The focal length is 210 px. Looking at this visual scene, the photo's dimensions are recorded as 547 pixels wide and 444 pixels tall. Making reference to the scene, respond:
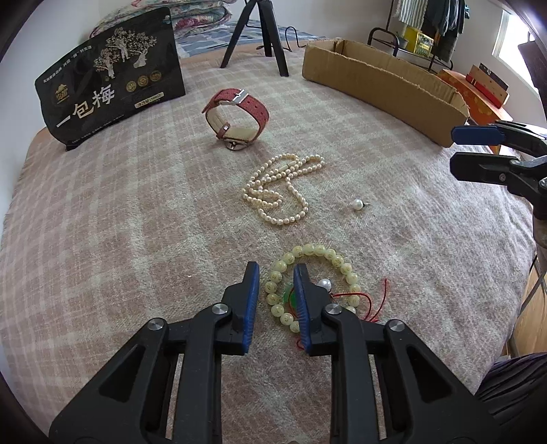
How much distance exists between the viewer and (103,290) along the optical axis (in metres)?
0.115

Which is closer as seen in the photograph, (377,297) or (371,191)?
(377,297)

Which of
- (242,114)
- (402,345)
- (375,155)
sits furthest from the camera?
(242,114)

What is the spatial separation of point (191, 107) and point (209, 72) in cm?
14.0

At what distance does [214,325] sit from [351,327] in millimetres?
48

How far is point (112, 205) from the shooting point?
15.4 centimetres

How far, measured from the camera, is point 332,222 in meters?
0.153

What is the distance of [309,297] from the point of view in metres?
0.087

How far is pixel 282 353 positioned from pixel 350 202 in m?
0.123

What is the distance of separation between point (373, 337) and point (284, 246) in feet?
0.293

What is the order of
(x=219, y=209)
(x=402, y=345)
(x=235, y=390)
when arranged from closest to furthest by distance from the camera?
(x=402, y=345)
(x=235, y=390)
(x=219, y=209)

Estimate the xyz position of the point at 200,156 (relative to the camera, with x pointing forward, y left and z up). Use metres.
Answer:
(0.187, 0.070, 0.056)

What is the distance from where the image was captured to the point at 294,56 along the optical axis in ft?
1.208

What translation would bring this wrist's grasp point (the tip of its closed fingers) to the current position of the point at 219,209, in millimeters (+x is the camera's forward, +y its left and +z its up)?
(26, 41, 39)

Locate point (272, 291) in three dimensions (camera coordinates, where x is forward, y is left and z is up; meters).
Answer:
(0.125, 0.001, -0.047)

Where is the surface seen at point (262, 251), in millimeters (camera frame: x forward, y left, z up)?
(140, 8, -25)

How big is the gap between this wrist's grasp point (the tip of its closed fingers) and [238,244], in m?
0.031

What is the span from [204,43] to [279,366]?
88.8cm

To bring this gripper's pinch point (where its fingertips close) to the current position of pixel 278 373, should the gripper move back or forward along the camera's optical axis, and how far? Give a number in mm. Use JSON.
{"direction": "back", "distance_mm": 30}

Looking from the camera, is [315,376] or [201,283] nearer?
[315,376]

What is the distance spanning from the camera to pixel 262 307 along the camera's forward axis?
0.123 meters

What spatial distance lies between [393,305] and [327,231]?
0.243 feet

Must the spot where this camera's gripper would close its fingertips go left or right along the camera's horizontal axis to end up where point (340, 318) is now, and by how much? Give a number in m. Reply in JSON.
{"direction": "right", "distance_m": 0.025}

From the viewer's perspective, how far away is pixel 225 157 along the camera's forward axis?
18.6 centimetres

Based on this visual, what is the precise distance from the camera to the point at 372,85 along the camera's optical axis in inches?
8.80

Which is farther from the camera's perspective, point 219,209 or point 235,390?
point 219,209

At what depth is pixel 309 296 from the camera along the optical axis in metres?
0.087
